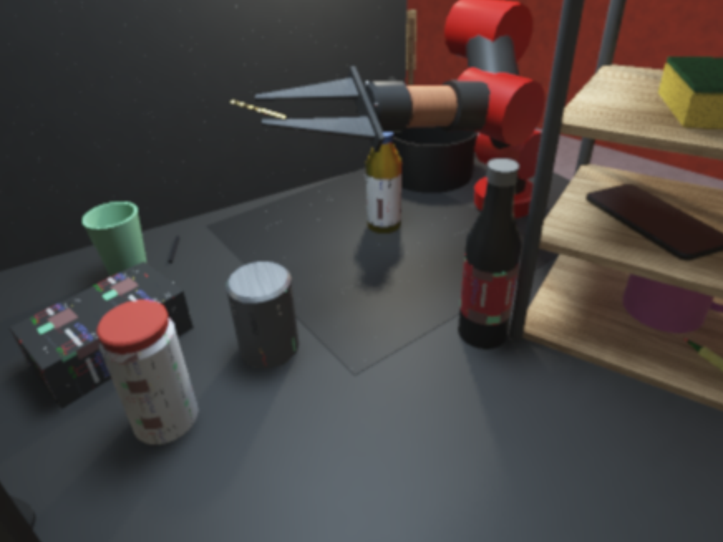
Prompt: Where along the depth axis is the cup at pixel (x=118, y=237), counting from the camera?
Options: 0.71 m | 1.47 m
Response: 0.71 m

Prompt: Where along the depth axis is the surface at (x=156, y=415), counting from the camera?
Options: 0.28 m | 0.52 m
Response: 0.52 m

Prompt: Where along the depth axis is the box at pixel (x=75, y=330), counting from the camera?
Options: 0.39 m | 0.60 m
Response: 0.60 m

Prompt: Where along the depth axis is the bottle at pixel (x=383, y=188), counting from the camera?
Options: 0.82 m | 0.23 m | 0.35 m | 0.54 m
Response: 0.82 m

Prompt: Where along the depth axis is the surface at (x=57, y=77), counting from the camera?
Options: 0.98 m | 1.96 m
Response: 0.98 m

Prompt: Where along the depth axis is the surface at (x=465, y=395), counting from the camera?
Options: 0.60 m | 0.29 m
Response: 0.60 m

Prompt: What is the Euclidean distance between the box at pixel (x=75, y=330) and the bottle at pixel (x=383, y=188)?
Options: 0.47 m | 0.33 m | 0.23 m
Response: 0.47 m

